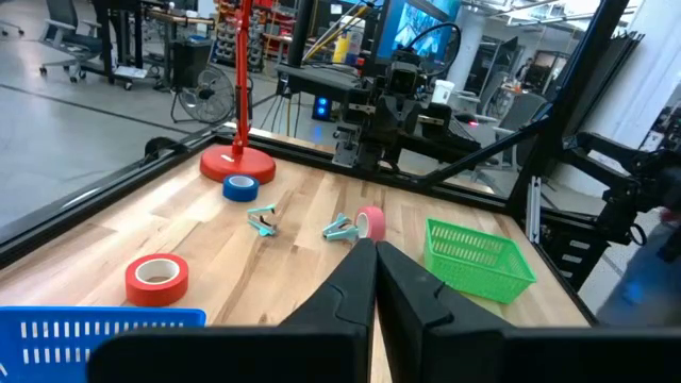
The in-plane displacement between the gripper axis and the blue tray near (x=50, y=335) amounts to ten inches left and six inches down.
